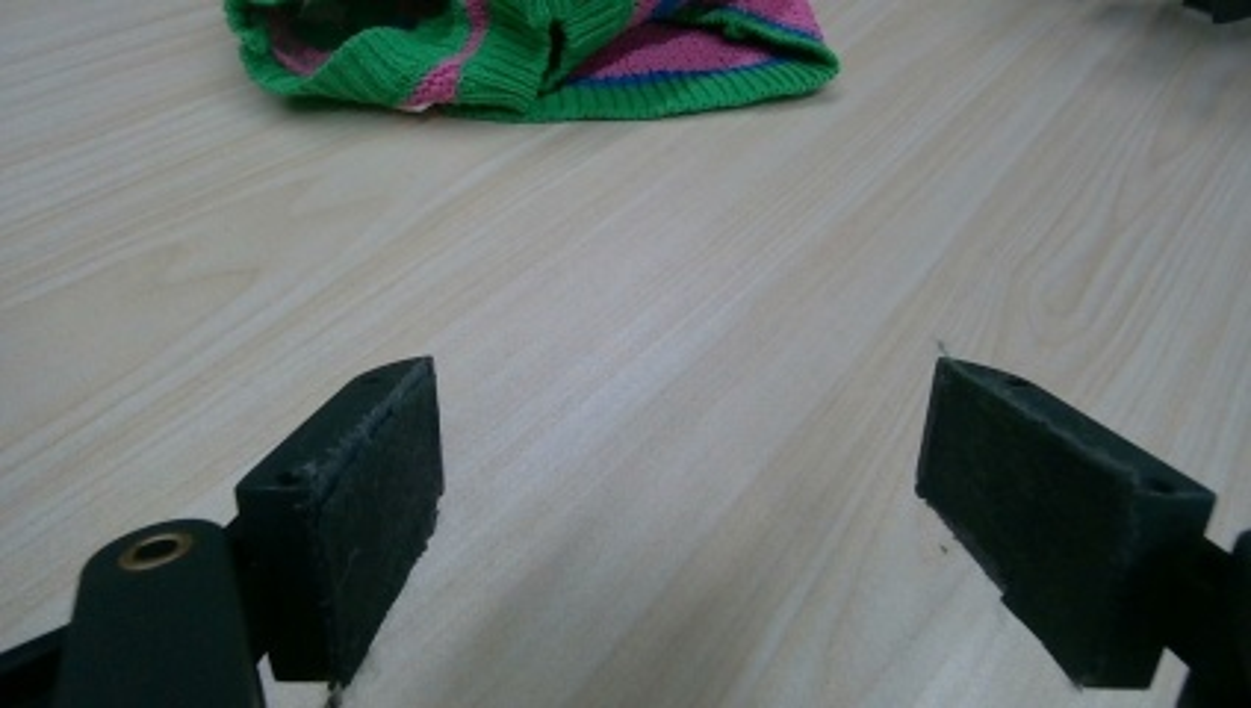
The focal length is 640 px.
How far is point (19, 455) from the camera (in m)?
0.13
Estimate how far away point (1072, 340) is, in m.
0.18
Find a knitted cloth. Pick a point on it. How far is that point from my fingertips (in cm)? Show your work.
Where the fingertips would meet: pixel (680, 396), depth ≈ 11.4 cm
Knitted cloth: pixel (506, 60), depth ≈ 20.7 cm
Forward = object depth - fingertip depth = 20.7 - 11.4 = 9.3 cm
Right of the fingertips ≈ -4.8 cm
Down from the fingertips ≈ -10.3 cm
Straight-line distance = √(forward² + right² + down²) = √(9.3² + (-4.8)² + (-10.3)²) = 14.7 cm
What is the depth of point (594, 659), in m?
0.12
